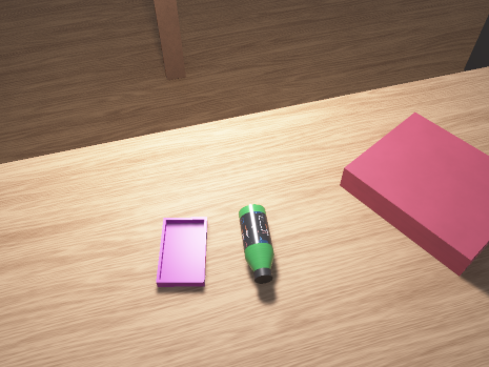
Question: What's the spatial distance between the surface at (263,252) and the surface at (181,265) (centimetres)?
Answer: About 14.5 centimeters.

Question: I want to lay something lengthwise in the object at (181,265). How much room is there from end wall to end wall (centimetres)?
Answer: About 11.7 centimeters.

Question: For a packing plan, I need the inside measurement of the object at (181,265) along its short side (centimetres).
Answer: About 7.0 centimeters.

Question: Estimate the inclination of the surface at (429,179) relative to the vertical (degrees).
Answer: About 90°.

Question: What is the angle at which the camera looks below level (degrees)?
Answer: About 52°.

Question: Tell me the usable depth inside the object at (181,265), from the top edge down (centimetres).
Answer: About 1.2 centimeters.

